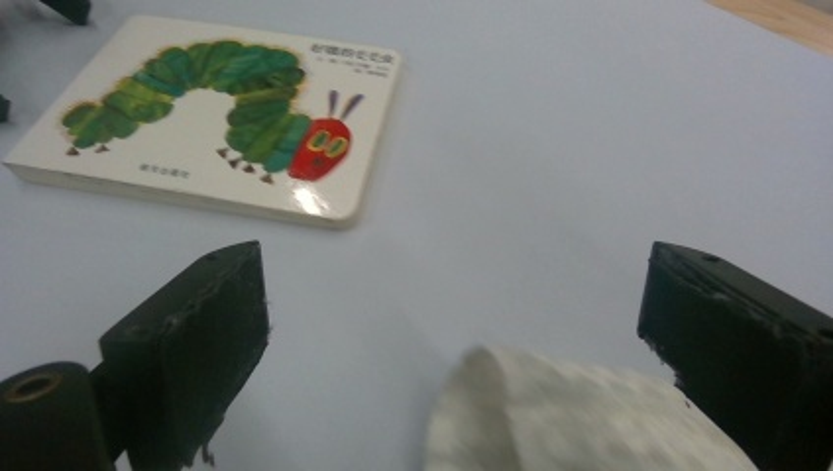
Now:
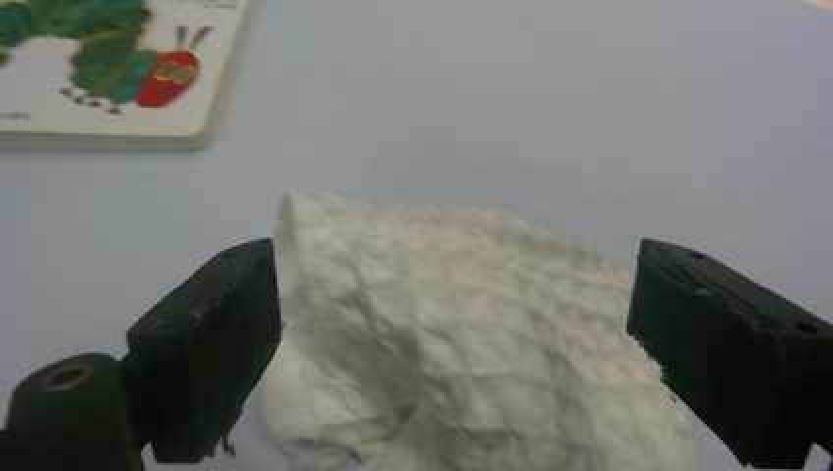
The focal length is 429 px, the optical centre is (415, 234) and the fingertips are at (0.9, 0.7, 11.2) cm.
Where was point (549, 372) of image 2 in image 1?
out of view
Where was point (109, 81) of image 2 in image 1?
[262, 145]
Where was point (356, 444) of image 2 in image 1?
out of view
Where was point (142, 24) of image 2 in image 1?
[296, 85]
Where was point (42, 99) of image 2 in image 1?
[199, 157]
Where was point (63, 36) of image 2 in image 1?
[221, 90]
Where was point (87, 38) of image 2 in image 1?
[243, 94]
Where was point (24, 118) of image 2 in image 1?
[183, 177]
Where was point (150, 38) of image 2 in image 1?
[303, 101]
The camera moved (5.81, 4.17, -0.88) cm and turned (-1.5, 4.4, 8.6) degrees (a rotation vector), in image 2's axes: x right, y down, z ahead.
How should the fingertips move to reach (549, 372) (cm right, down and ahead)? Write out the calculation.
In image 1: out of view, so can't triangulate
Depth ~ 12.5 cm
Right of the camera = (x - centre x) * depth / focal length = (549 - 415) * 12.5 / 429 = 3.9 cm
Down from the camera = (y - centre y) * depth / focal length = (372 - 234) * 12.5 / 429 = 4.0 cm
From the fingertips = (right, down, depth) - fingertips = (3.9, 4.0, 12.5) - (0.9, 0.7, 11.2) = (3.0, 3.3, 1.3) cm
Would closing now pinch that exact spot? no
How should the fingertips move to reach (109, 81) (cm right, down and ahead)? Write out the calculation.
In image 1: (262, 145)
Lens distortion: small
Without the rotation = (262, 145) rotated by (1.5, -4.4, -8.6) degrees = (210, 158)
Disparity in x = 210 - 109 = 101 px
Pixels from centre = 210 - 415 = -205 px
Depth = (focal length * move right - pixels from centre * move ahead) / disparity = (429 * 5.81 - (-205) * (-0.88)) / 101 = (2492.49 - 180.4) / 101 = 2312.09 / 101 = 22.9 cm
Right of the camera ~ -16.6 cm
Down from the camera ~ -8.3 cm
From the fingertips = (right, down, depth) - fingertips = (-16.6, -8.3, 22.9) - (0.9, 0.7, 11.2) = (-17.5, -9.0, 11.7) cm
Would closing now pinch that exact spot? no
